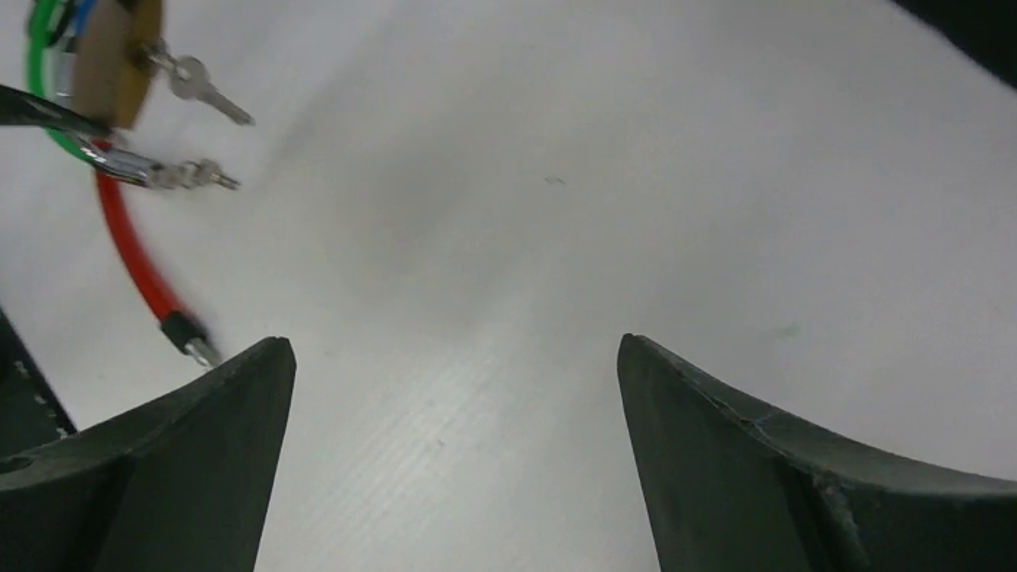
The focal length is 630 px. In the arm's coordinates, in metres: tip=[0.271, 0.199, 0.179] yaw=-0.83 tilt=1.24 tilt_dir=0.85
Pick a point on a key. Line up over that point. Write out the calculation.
Key: at (192, 85)
Spot straight below the gripper: (567, 423)
Offset right in the image: about -0.146 m
Offset up in the image: about 0.146 m
Image right, in the arm's axes = (cos(yaw), sin(yaw)) = (cos(-0.83), sin(-0.83)) = (0.675, -0.738)
Image up, in the arm's axes = (-sin(yaw), cos(yaw)) = (0.738, 0.675)
Move = offset right * image right + offset up * image up = -0.146 * (0.675, -0.738) + 0.146 * (0.738, 0.675) = (0.009, 0.206) m
Target = tip + move = (0.271, 0.199) + (0.009, 0.206) = (0.280, 0.405) m
Distance to move = sqrt(0.009^2 + 0.206^2) = 0.206 m
Lined up before moving (within 0.02 m)? 0.206 >= 0.02, so no
